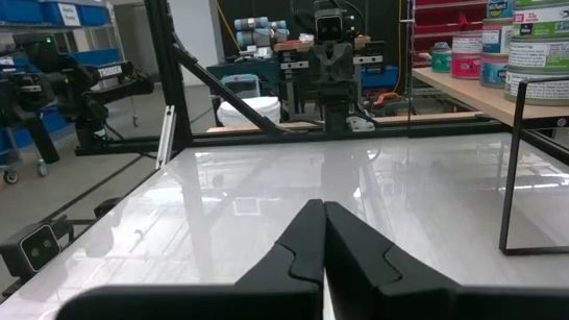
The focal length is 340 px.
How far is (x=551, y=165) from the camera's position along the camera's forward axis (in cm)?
53.8

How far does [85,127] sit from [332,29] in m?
0.63

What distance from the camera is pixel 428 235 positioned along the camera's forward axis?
396 mm

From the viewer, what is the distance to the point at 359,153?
66.8cm

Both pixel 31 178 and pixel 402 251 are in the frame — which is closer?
pixel 402 251

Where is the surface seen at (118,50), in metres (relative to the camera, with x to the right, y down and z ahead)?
(-2.244, -1.480, 4.568)

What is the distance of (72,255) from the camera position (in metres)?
0.42

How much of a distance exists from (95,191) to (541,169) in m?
3.08

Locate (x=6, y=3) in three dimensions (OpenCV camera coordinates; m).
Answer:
(-2.475, -1.395, 3.026)

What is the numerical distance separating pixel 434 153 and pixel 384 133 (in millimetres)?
137

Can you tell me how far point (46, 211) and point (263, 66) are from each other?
1.98m

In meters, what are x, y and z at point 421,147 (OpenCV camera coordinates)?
(0.275, -0.025, 0.668)

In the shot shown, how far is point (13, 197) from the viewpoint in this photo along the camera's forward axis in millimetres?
2837

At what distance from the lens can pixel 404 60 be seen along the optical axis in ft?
14.43

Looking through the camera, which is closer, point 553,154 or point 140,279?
point 140,279

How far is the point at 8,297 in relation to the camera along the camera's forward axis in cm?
36.0

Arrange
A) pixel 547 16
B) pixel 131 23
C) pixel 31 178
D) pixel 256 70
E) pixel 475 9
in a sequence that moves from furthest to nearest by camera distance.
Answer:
pixel 131 23 > pixel 475 9 > pixel 31 178 > pixel 256 70 > pixel 547 16

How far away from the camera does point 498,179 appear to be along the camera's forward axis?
0.51m

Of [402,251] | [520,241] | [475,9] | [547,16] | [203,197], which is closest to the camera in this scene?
[402,251]

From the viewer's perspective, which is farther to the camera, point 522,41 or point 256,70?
point 256,70

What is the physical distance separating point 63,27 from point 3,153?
4.751ft

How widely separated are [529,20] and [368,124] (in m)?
0.46

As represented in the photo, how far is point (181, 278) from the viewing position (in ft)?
1.20
